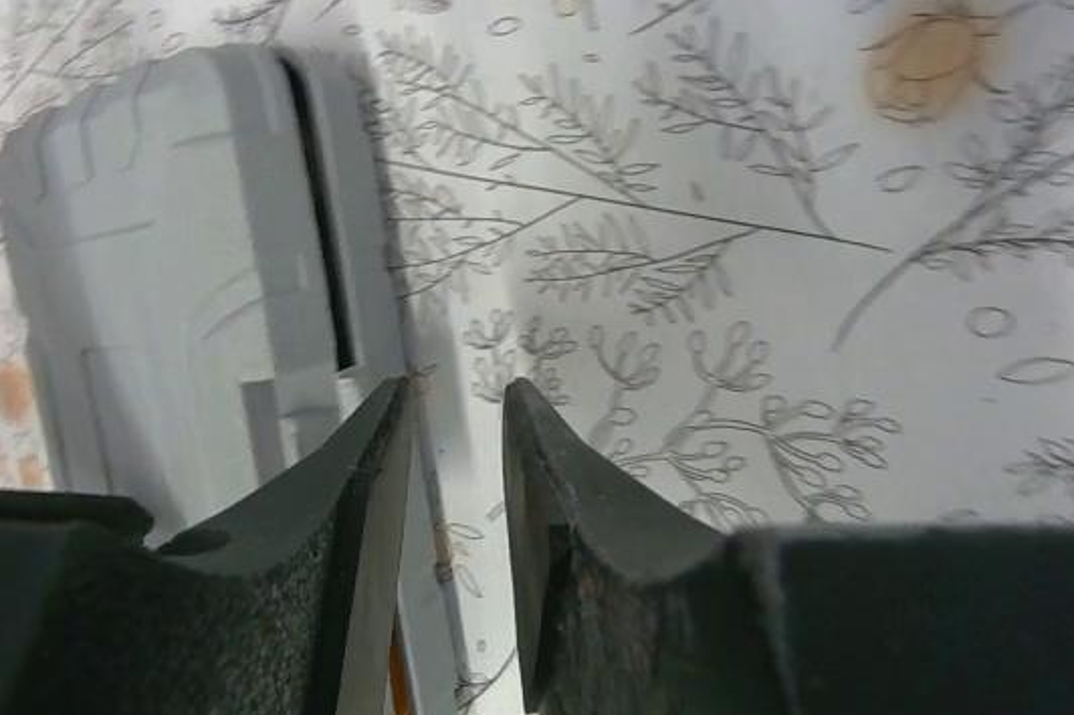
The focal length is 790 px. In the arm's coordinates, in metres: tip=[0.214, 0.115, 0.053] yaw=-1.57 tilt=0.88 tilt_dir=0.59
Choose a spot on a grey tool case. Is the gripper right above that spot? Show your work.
Grey tool case: at (190, 209)
Where the gripper would land: (571, 348)
Gap right in the picture ≈ -0.073 m
Gap up in the picture ≈ 0.033 m
Picture right, in the arm's axes = (cos(yaw), sin(yaw)) = (cos(-1.57), sin(-1.57)) = (0.001, -1.000)
Picture up, in the arm's axes = (-sin(yaw), cos(yaw)) = (1.000, 0.001)
Move = gap right * picture right + gap up * picture up = -0.073 * (0.001, -1.000) + 0.033 * (1.000, 0.001) = (0.033, 0.073) m
Target = tip + move = (0.214, 0.115) + (0.033, 0.073) = (0.247, 0.188) m
Distance to move = sqrt(0.033^2 + 0.073^2) = 0.080 m
Lined up (within 0.02 m)? 0.080 >= 0.02, so no
